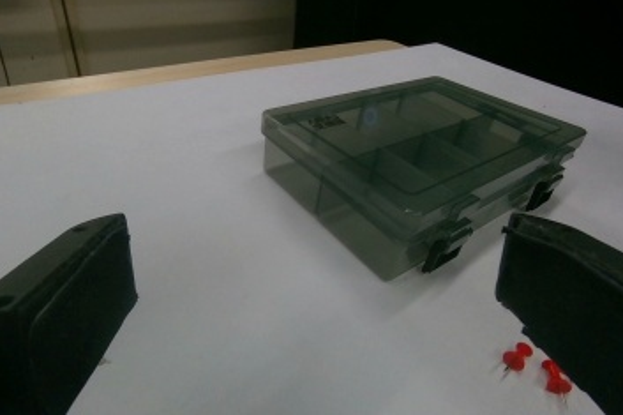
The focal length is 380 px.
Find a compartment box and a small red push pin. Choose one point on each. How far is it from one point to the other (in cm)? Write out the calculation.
Compartment box: pixel (422, 158), depth ≈ 26.6 cm
Small red push pin: pixel (512, 357), depth ≈ 17.5 cm
Difference in the image plane ≈ 10.3 cm
Depth difference = 26.6 - 17.5 = 9.1 cm
Distance = sqrt(difference in the image plane^2 + depth difference^2) = sqrt(10.3^2 + 9.1^2) = 13.7 cm
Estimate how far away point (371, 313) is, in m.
0.19
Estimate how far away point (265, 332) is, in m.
0.18
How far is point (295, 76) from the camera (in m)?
0.44
